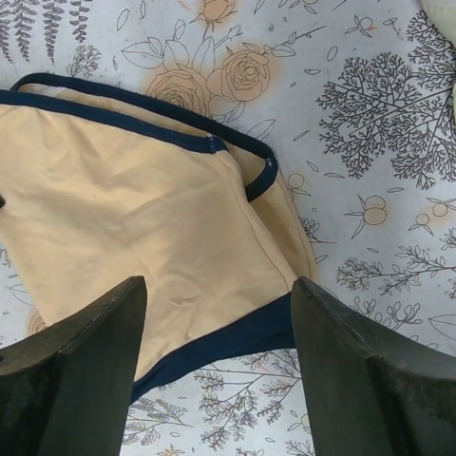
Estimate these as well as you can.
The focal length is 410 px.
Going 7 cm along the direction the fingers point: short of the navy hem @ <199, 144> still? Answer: Yes.
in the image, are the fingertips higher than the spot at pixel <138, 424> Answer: Yes.
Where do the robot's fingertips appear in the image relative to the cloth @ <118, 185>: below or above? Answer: Below.
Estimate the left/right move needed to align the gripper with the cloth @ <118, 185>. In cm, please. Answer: left: 5.6
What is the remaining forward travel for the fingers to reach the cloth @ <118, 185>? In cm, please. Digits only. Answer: 8.8
